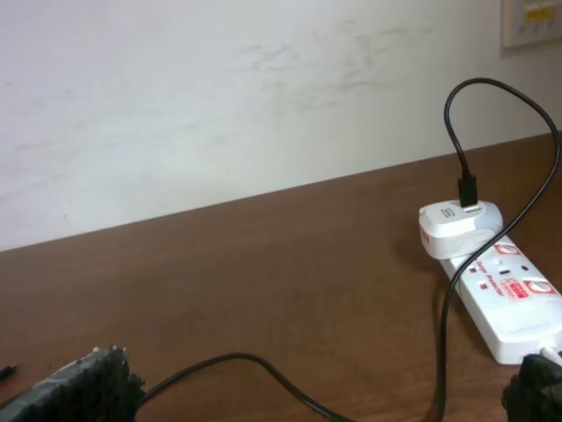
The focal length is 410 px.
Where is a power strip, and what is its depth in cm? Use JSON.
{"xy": [526, 319], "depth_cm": 28.4}
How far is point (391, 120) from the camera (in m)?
0.594
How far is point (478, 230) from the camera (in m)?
0.352
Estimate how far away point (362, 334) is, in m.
0.337
